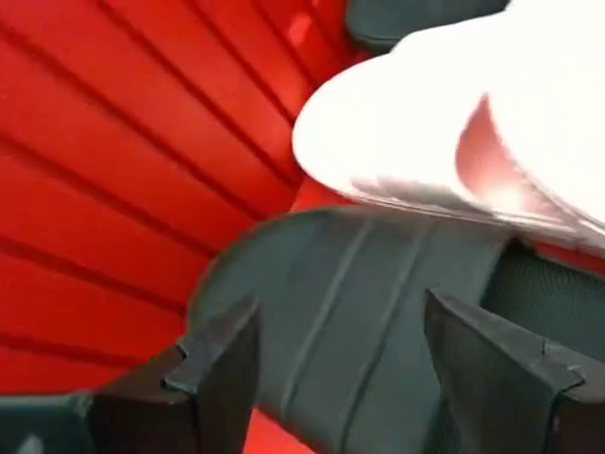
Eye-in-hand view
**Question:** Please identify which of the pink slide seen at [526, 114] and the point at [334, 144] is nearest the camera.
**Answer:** The pink slide seen at [526, 114]

